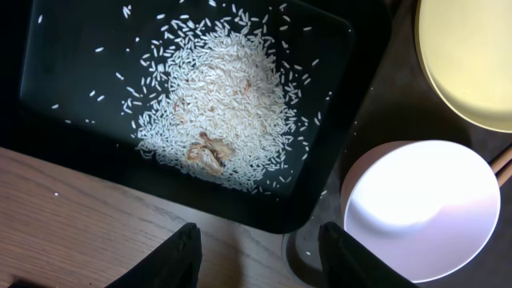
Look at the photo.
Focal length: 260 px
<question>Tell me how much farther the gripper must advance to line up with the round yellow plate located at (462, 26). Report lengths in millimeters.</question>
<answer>157</answer>
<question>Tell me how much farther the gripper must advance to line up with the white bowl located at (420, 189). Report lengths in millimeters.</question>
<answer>129</answer>
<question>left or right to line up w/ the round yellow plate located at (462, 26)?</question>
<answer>right</answer>
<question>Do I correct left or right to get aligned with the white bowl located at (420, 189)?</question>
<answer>right</answer>
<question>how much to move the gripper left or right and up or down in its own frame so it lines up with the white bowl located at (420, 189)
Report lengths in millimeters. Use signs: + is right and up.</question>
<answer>[153, -72]</answer>
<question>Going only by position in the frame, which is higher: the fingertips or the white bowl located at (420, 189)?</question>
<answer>the white bowl located at (420, 189)</answer>
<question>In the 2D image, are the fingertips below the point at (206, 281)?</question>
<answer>no</answer>
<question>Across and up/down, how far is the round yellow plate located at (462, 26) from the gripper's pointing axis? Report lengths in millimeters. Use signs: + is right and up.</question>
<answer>[165, 66]</answer>
